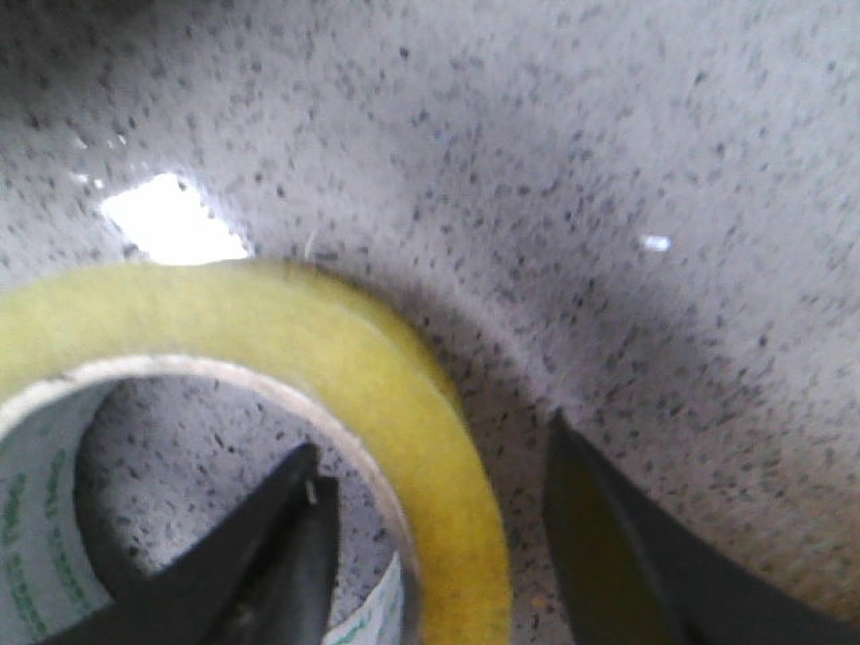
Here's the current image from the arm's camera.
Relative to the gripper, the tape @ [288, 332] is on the left.
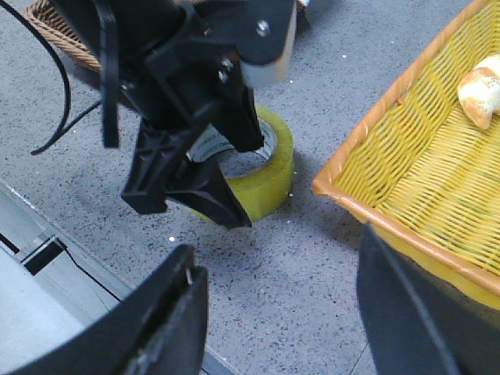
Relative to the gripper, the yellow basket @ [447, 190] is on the right.
